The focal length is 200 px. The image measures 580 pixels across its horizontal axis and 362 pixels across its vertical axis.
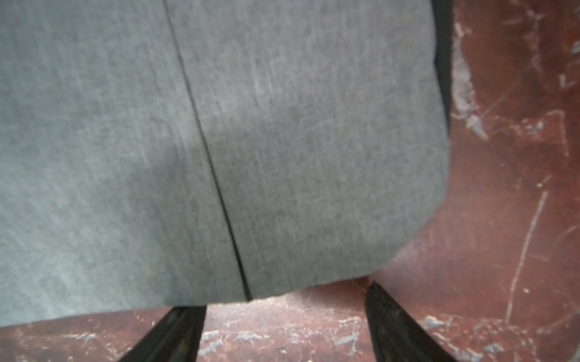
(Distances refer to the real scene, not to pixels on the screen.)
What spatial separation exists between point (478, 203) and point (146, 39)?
144 millimetres

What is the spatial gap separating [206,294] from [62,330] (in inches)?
4.33

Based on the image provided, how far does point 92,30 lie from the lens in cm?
6.6

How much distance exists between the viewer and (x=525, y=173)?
0.285 feet

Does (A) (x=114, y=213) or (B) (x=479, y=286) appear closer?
(A) (x=114, y=213)

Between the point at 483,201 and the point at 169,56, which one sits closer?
the point at 169,56

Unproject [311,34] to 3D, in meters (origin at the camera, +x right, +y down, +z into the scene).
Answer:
(0.009, -0.045, 0.068)

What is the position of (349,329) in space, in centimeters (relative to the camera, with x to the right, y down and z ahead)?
(3.3, 7.2, 10.5)

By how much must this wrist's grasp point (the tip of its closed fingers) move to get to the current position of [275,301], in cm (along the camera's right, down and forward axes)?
(-0.6, 0.8, 1.0)

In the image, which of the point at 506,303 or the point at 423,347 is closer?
the point at 423,347

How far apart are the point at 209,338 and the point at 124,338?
0.164 ft

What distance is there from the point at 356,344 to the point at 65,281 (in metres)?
0.134

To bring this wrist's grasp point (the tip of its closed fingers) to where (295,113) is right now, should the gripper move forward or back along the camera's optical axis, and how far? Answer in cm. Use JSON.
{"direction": "back", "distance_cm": 2.3}

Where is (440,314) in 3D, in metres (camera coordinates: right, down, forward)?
(0.076, 0.062, 0.100)

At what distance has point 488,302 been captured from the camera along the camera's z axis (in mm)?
97

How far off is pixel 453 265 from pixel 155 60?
14.6 cm

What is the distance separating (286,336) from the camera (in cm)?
10.8

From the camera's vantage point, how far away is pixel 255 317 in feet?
0.352

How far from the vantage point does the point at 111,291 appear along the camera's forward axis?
83 millimetres

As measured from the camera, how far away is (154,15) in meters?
0.066

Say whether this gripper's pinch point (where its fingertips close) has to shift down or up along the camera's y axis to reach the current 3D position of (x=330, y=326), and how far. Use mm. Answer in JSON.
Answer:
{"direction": "down", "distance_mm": 21}

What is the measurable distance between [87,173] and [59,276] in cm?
4.4

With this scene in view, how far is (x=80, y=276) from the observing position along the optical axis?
81 millimetres

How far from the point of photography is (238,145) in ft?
0.239

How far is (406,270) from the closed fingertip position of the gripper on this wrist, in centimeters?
5.8
